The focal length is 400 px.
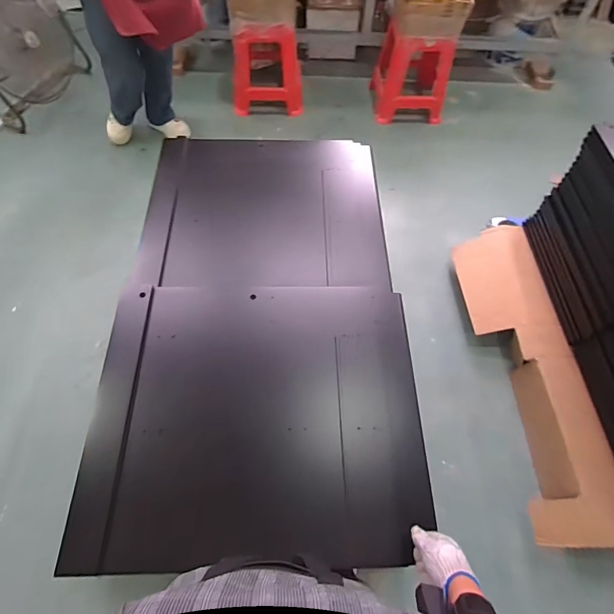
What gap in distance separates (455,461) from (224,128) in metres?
2.027

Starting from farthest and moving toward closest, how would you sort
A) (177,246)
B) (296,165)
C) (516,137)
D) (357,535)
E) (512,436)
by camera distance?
(516,137) → (512,436) → (296,165) → (177,246) → (357,535)

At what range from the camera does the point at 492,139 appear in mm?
2277

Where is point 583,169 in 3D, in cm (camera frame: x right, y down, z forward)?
(98.4, -48.9, 141.8)

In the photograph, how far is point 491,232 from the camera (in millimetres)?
1793

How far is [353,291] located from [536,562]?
1113mm

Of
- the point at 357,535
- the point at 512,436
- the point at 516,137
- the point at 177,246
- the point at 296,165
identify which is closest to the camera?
the point at 357,535

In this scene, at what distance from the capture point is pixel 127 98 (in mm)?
1955

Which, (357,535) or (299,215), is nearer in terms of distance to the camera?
(357,535)

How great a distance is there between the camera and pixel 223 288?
0.998m

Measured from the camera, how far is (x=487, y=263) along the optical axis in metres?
1.726

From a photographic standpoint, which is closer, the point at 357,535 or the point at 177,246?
the point at 357,535

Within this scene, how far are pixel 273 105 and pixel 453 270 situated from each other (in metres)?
1.422

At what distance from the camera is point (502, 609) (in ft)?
4.148

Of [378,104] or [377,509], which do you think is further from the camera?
[378,104]

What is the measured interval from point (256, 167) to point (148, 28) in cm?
73.2

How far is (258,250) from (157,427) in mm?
525

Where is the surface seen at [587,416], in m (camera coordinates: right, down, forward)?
(0.969, 0.379, 1.377)

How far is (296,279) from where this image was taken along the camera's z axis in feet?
3.468

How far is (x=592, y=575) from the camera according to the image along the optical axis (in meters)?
1.286

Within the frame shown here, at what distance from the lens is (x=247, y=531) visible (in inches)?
29.43

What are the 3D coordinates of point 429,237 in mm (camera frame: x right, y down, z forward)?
(566, -321, 1838)

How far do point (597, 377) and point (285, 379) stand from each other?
1196mm
